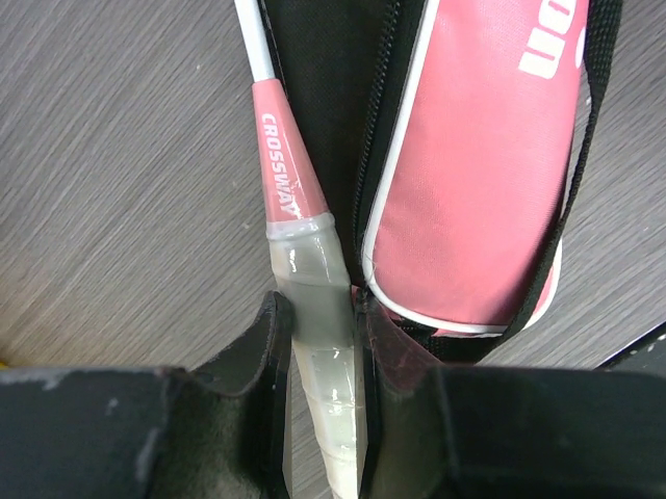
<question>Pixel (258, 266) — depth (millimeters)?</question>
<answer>Approximately 223 millimeters</answer>
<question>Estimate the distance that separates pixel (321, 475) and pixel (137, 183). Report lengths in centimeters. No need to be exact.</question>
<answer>Approximately 20 centimeters</answer>
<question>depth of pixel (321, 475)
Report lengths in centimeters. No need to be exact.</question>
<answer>Approximately 24 centimeters</answer>
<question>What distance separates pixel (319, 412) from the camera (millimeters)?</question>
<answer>Approximately 147 millimeters</answer>
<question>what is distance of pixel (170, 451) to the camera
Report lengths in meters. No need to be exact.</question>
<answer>Approximately 0.04 meters</answer>
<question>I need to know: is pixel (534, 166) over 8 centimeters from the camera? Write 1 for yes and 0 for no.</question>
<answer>1</answer>
